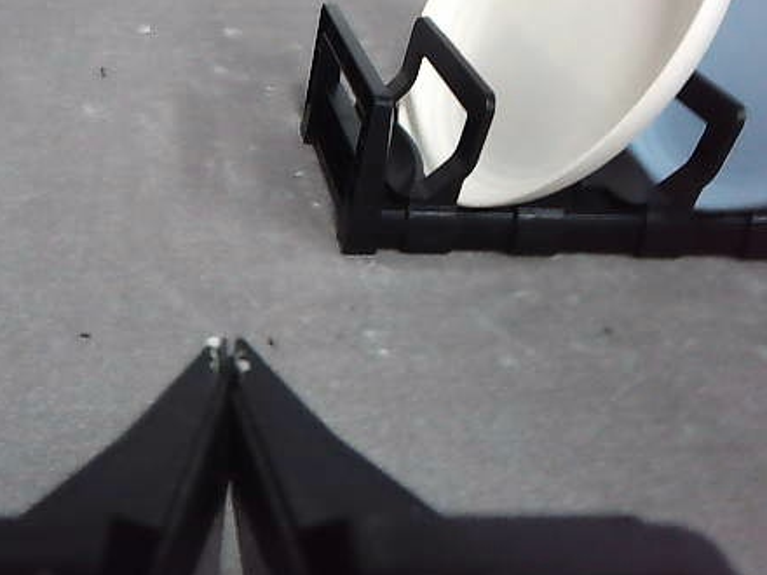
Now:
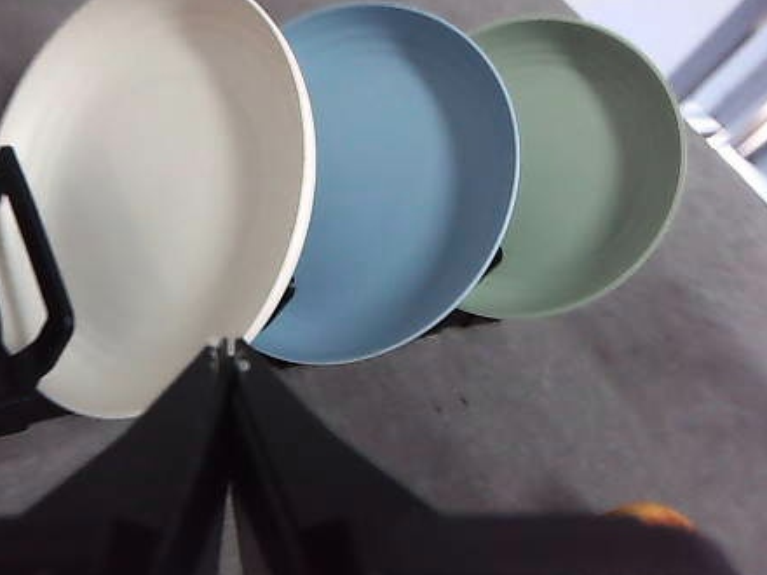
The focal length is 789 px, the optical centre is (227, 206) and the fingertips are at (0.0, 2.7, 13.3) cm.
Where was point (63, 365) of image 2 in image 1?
[478, 180]
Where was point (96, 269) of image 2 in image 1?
[510, 112]
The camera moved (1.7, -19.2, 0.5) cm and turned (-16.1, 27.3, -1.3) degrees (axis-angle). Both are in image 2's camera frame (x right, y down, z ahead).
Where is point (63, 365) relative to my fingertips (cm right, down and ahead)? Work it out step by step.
In image 1: (478, 180)
Lens distortion: small
Corrected for the turn = (478, 180) rotated by (16.1, -27.3, 1.3) degrees = (96, -48)
Shift in y = -48 - 365 = -413 px
Pixels from centre = -48 - 206 = -254 px
Depth = (focal length × move down - pixels from centre × move ahead) / shift = (789 × (-19.2) - (-254) × 0.5) / (-413) = (-15148.8 - (-127)) / (-413) = -15021.8 / (-413) = 36.4 cm
Right of the camera = (x - centre x) × depth / focal length = (63 - 227) × 36.4 / 789 = -7.6 cm
Down from the camera = (y - centre y) × depth / focal length = (365 - 206) × 36.4 / 789 = 7.3 cm
Offset = (right, down, depth) - fingertips = (-7.6, 7.3, 36.4) - (0.0, 2.7, 13.3) = (-7.6, 4.6, 23.1) cm
Is that point where the fingertips would close? no
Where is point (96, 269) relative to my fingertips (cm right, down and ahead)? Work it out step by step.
In image 1: (510, 112)
Lens distortion: small
Corrected for the turn = (510, 112) rotated by (16.1, -27.3, 1.3) degrees = (131, -117)
Shift in y = -117 - 269 = -386 px
Pixels from centre = -117 - 206 = -323 px
Depth = (focal length × move down - pixels from centre × move ahead) / shift = (789 × (-19.2) - (-323) × 0.5) / (-386) = (-15148.8 - (-161.5)) / (-386) = -14987.3 / (-386) = 38.8 cm
Right of the camera = (x - centre x) × depth / focal length = (96 - 227) × 38.8 / 789 = -6.4 cm
Down from the camera = (y - centre y) × depth / focal length = (269 - 206) × 38.8 / 789 = 3.1 cm
Offset = (right, down, depth) - fingertips = (-6.4, 3.1, 38.8) - (0.0, 2.7, 13.3) = (-6.4, 0.4, 25.5) cm
Is that point where the fingertips would close? no
